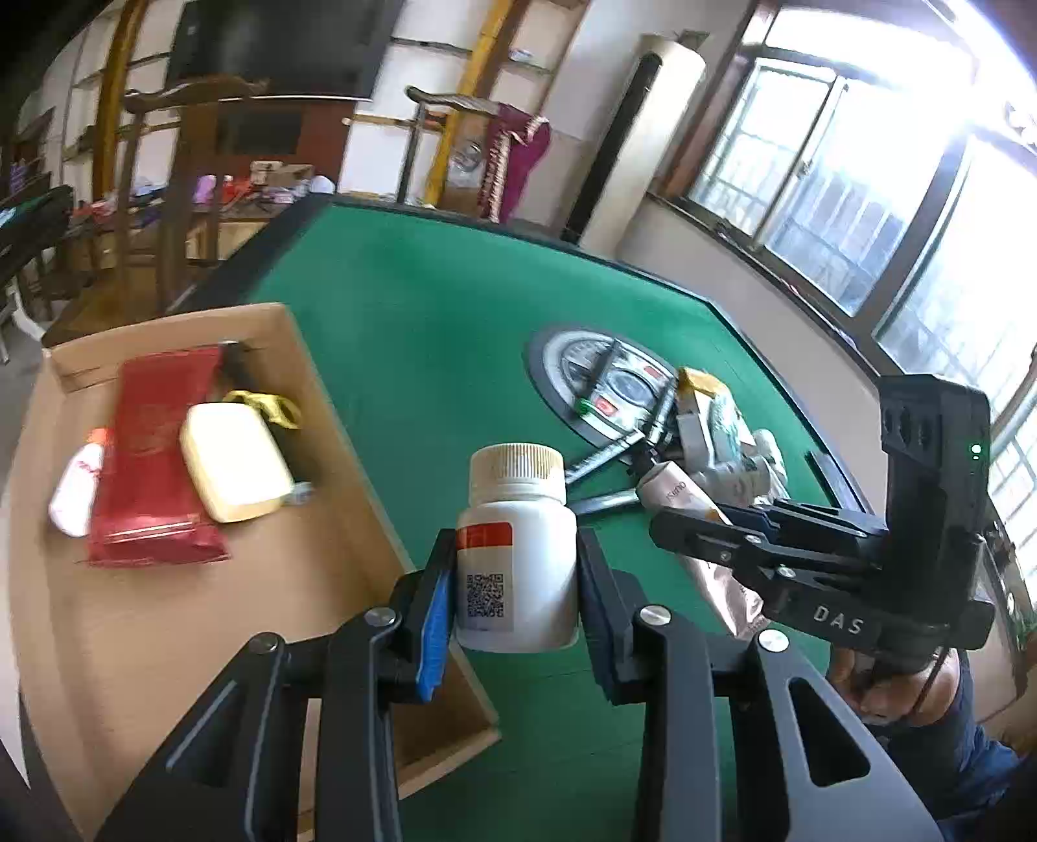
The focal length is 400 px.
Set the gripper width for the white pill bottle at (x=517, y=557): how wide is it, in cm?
3.1 cm
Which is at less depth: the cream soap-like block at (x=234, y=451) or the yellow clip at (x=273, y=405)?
The cream soap-like block
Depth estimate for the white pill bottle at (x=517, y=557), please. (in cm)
9.2 cm
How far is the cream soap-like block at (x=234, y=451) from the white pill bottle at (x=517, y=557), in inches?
6.3 in
